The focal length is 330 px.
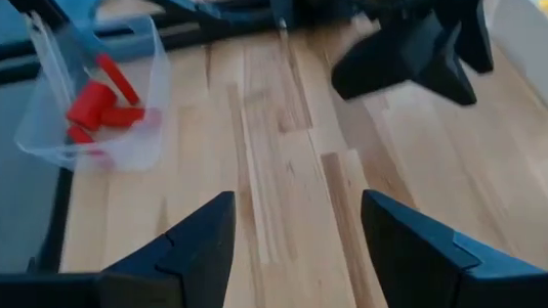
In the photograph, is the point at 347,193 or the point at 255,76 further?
the point at 255,76

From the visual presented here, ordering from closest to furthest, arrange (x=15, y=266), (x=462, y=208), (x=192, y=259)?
1. (x=192, y=259)
2. (x=462, y=208)
3. (x=15, y=266)

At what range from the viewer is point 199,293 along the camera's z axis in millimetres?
70

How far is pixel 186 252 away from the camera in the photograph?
0.067 m

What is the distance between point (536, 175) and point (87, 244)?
51.2 centimetres

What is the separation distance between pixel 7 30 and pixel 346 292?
2.197ft

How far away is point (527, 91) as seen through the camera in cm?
41.2

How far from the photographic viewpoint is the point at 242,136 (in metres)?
0.427

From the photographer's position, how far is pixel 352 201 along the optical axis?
0.374 meters

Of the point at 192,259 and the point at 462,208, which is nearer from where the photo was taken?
the point at 192,259

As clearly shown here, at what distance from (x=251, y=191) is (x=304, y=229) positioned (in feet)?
0.250

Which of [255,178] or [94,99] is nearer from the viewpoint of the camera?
[255,178]

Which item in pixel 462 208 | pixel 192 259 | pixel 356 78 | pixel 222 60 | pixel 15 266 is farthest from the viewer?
pixel 222 60

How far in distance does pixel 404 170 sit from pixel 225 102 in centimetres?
24.4

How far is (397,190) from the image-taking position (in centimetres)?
37.3

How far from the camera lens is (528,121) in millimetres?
394

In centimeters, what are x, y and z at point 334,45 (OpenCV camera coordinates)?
(8.8, -15.8, 48.0)

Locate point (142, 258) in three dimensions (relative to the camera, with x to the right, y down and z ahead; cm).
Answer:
(-2.5, 2.0, 6.4)

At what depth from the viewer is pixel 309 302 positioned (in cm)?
33.2

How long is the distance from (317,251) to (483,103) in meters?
0.278

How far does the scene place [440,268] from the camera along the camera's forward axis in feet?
0.213

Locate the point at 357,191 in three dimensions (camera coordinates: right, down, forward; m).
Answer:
(0.095, 0.043, 0.378)

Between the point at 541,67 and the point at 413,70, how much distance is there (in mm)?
313
